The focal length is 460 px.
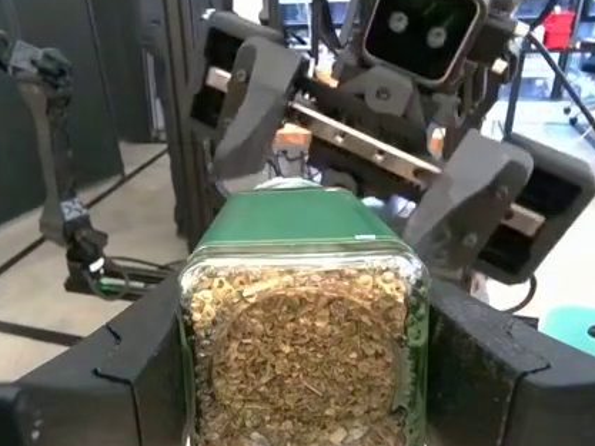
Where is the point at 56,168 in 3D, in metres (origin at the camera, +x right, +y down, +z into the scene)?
(-0.369, -0.083, 0.678)

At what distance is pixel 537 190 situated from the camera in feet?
0.668

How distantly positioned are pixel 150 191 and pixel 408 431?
3.493m

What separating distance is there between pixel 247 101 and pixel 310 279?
0.129 metres

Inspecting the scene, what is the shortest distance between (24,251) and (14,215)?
443 mm

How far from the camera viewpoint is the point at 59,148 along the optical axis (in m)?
0.664

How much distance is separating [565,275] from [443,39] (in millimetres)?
2552

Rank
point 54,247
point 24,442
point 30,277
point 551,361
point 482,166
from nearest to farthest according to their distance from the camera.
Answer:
point 24,442, point 551,361, point 482,166, point 30,277, point 54,247

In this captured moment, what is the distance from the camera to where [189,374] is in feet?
0.271

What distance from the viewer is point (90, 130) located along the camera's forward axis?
3.319m

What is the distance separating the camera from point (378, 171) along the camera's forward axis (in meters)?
0.222

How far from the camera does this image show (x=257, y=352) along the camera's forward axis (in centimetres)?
7.6

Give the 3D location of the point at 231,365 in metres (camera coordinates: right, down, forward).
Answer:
(-0.011, 0.023, 0.076)

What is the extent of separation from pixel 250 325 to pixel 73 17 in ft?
11.670

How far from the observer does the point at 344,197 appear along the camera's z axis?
116 millimetres

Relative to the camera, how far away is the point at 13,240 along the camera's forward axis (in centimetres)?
271.1

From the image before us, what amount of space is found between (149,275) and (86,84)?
9.441 ft

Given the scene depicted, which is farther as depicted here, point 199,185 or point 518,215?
point 199,185

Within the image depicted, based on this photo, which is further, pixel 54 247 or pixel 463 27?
pixel 54 247

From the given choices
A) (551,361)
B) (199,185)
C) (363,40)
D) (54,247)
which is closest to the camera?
(551,361)

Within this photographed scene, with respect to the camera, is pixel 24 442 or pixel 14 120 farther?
pixel 14 120

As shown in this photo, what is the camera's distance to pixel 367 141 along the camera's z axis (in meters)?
0.212

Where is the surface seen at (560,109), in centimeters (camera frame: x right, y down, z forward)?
(245.9, -107.9, 453.2)
